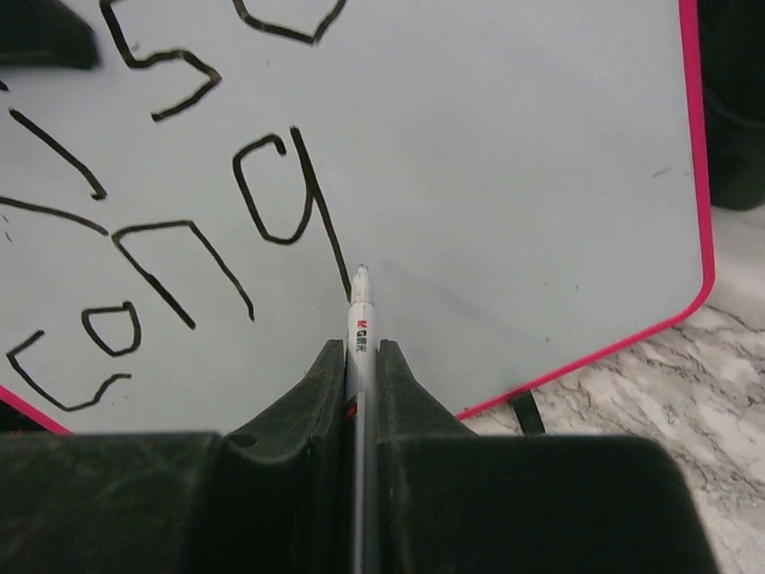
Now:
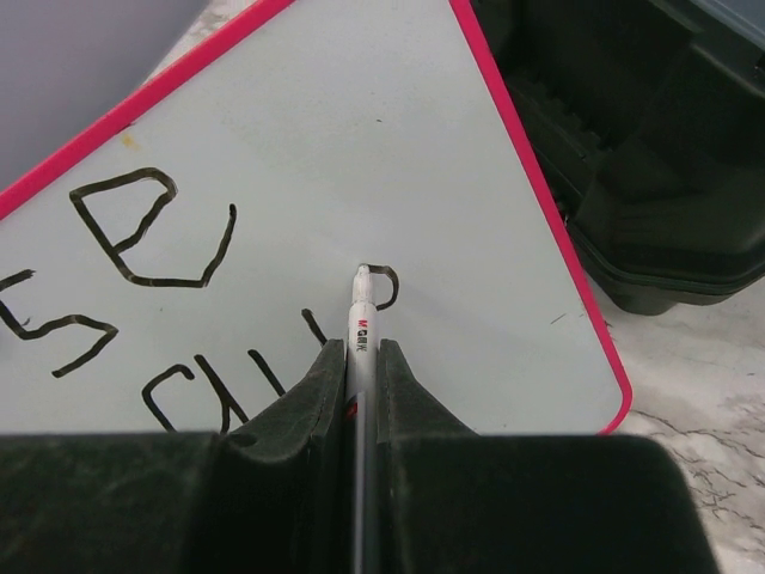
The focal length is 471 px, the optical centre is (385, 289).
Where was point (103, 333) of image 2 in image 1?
[204, 77]
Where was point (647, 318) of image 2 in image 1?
[735, 215]
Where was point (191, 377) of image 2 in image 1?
[281, 150]
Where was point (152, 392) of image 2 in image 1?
[240, 160]
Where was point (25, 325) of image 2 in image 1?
[130, 51]
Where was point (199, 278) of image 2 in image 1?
[308, 30]
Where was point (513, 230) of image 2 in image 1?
[636, 43]
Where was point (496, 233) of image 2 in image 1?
[618, 44]
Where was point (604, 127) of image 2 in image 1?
out of view
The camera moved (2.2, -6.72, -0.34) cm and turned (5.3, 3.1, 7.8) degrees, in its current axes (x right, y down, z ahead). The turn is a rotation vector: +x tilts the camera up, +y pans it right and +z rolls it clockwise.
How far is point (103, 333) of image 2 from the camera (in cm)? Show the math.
In image 1: (204, 77)
Lens distortion: small
With the camera's turn undone = (204, 77) rotated by (-5.3, -3.1, -7.8) degrees = (157, 151)
Shift in y = 151 − 333 = -182 px
Pixels from centre = 151 − 289 = -138 px
Depth = (focal length × move down − pixels from centre × move ahead) / shift = (471 × (-6.72) − (-138) × (-0.34)) / (-182) = (-3165.12 − 46.92) / (-182) = -3212.04 / (-182) = 17.6 cm
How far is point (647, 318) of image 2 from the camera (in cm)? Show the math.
In image 1: (735, 215)
Lens distortion: small
With the camera's turn undone = (735, 215) rotated by (-5.3, -3.1, -7.8) degrees = (683, 218)
Shift in y = 218 − 318 = -100 px
Pixels from centre = 218 − 289 = -71 px
Depth = (focal length × move down − pixels from centre × move ahead) / shift = (471 × (-6.72) − (-71) × (-0.34)) / (-100) = (-3165.12 − 24.14) / (-100) = -3189.26 / (-100) = 31.9 cm
